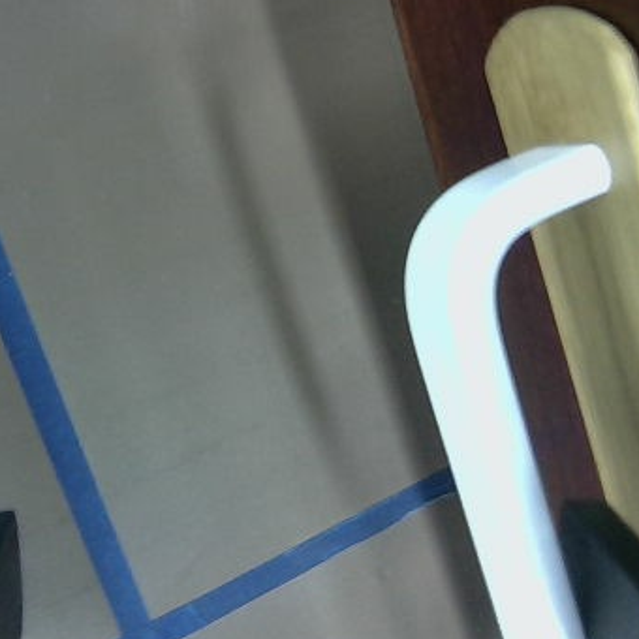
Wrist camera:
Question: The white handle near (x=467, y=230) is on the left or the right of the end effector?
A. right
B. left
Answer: A

